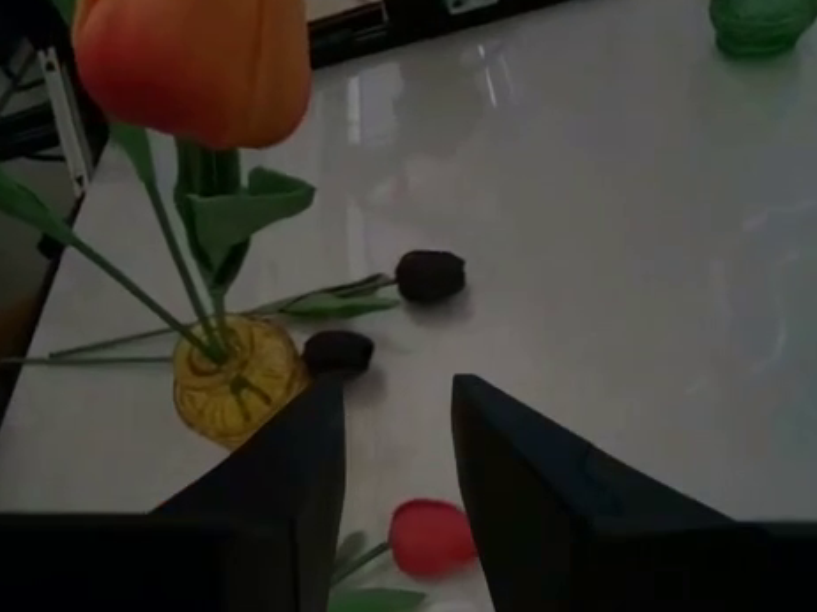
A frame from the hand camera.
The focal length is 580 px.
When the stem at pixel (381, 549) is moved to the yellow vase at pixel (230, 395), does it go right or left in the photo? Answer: Left.
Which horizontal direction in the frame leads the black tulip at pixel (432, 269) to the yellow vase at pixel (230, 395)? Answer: Left.
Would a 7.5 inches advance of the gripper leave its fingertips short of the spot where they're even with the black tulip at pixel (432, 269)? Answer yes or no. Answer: Yes.
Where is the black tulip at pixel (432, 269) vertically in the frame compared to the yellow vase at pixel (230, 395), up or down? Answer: Up.
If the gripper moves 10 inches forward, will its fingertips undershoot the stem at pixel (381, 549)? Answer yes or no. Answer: No.
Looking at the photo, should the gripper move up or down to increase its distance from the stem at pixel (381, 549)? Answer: Up.
